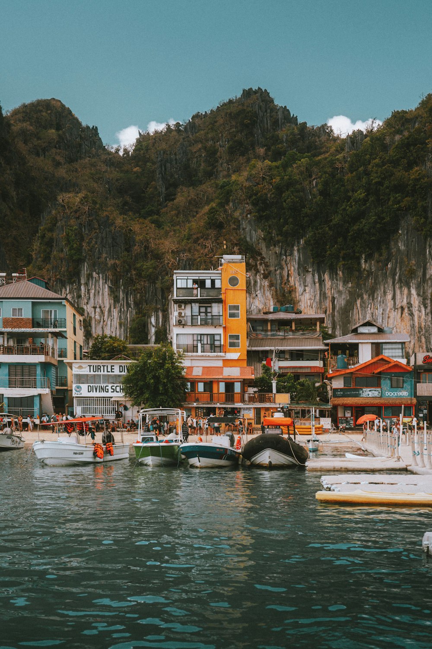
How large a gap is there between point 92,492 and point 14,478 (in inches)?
196

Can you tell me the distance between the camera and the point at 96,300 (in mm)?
77125

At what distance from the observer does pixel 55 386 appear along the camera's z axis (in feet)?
172

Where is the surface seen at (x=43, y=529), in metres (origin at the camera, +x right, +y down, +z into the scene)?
(-4.19, 4.98, 15.12)

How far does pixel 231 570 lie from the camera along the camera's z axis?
1162cm

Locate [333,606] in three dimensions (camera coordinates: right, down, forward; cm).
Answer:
(182, 437, 960)

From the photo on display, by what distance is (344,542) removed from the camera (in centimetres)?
1374

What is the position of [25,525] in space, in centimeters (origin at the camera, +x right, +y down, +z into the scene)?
(-478, 502, 1555)

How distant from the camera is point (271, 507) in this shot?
18125 mm

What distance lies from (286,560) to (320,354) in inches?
1877

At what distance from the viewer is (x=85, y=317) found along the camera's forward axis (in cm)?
7650

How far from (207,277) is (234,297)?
3189 millimetres

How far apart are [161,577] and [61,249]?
7146 cm

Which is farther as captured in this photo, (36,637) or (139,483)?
(139,483)

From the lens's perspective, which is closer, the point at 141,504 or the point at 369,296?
the point at 141,504

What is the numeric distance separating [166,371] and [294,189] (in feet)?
126

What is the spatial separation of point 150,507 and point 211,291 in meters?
41.1

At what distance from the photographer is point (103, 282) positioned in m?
77.3

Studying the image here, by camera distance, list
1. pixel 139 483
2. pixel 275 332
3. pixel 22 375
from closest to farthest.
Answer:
pixel 139 483 < pixel 22 375 < pixel 275 332

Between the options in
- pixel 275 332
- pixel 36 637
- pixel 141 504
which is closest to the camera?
pixel 36 637

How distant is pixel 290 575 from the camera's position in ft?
36.8

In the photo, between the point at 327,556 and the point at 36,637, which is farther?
the point at 327,556

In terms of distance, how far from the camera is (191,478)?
25.2m
